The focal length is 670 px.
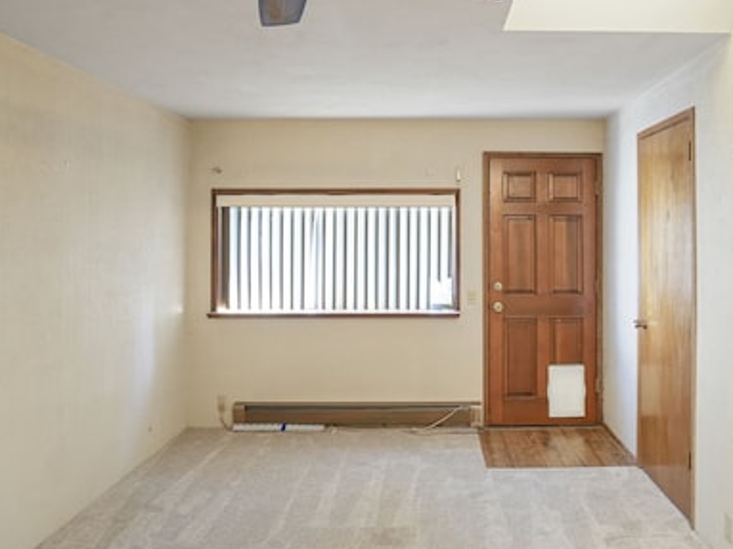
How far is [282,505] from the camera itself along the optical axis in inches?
146

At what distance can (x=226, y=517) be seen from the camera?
359 cm

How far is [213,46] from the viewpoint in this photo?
3103mm

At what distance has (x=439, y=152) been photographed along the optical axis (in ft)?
16.5

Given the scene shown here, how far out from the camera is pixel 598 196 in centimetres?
486

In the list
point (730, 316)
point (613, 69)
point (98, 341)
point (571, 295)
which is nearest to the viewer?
point (730, 316)

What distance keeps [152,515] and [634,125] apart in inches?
139

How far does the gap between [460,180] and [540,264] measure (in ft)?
2.88

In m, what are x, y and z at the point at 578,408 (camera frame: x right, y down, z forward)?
(1.61, 1.01, 4.99)

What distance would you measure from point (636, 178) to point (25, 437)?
3.51 m

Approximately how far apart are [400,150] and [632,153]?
1726 millimetres

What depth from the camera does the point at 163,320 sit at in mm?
4853

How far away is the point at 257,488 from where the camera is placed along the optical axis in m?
3.98

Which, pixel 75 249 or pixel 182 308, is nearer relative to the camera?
pixel 75 249

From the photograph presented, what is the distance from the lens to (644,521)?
327 cm

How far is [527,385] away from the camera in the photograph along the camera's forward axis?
198 inches

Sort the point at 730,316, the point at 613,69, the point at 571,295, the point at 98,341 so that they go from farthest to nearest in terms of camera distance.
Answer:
the point at 571,295 → the point at 98,341 → the point at 613,69 → the point at 730,316

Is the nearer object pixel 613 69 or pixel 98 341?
pixel 613 69

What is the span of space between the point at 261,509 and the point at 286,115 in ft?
8.62

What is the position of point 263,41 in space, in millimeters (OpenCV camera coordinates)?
(-447, -1030, 2988)

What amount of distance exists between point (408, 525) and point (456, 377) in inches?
72.1

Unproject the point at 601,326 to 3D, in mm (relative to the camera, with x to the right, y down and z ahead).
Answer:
(1772, 389, 4920)

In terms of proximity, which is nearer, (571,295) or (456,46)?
(456,46)
